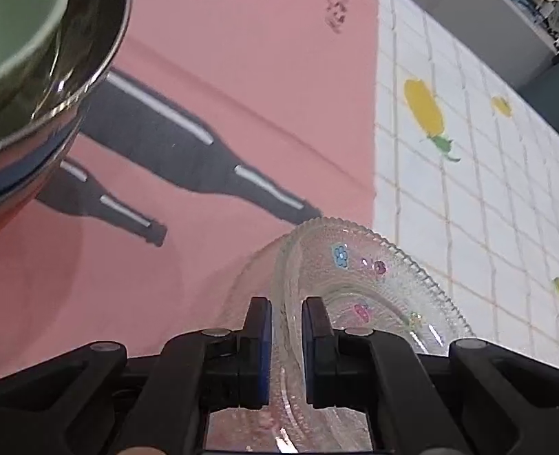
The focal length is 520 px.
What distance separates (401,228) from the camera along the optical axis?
293 mm

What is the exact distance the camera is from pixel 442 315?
0.645ft

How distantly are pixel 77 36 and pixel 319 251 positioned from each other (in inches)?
4.41

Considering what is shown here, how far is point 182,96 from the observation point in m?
0.24

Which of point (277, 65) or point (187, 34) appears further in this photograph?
point (277, 65)

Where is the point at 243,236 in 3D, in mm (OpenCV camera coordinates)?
(-16, 4, 222)

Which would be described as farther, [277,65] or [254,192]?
[277,65]

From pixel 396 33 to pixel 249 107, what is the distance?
0.750 feet

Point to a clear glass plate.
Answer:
(364, 280)

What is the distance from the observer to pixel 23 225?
16.4 cm

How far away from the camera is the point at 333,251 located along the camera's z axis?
0.19 m

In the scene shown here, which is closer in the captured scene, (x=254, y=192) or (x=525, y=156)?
(x=254, y=192)

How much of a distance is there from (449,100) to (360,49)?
0.350 ft

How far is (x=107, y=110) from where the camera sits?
206 millimetres

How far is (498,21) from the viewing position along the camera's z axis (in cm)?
138.8

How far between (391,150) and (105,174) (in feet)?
0.64

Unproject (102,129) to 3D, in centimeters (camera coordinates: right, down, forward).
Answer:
(-7.4, -3.9, 20.1)

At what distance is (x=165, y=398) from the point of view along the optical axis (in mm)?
79

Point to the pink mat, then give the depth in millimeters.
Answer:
[237, 52], 275 millimeters
